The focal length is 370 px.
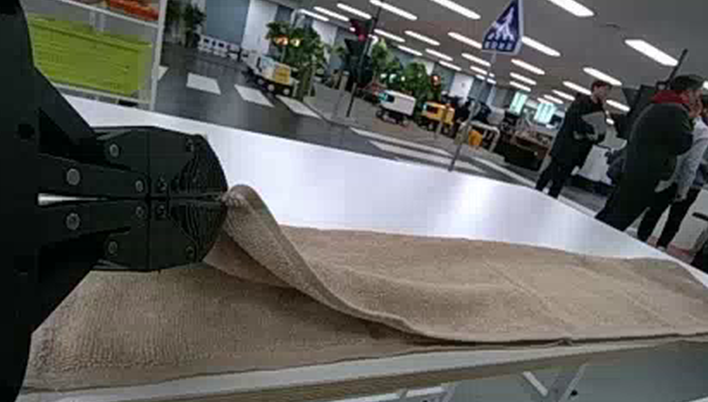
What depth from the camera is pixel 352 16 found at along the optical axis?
688.0cm

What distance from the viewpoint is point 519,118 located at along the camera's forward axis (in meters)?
6.840

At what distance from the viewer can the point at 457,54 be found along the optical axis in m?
7.033

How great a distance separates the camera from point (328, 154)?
74.1cm

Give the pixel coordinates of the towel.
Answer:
[434, 278]

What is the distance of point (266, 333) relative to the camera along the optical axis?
9.30 inches

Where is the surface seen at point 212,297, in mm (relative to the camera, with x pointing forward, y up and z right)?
(251, -65, -96)

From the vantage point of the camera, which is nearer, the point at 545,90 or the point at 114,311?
the point at 114,311

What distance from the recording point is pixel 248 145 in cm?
63.3

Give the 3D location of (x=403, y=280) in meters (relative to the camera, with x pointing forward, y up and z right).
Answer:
(0.316, -0.067, 0.042)

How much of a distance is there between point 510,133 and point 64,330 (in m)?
7.435

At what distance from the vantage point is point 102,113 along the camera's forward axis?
0.556 metres

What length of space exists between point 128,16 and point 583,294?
5.020 ft

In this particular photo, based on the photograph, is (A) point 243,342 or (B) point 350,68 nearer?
(A) point 243,342

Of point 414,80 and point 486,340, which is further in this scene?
point 414,80

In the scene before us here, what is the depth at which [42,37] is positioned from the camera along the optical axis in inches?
47.19

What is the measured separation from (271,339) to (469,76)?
7.815 m

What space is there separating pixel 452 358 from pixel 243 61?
776.7 centimetres
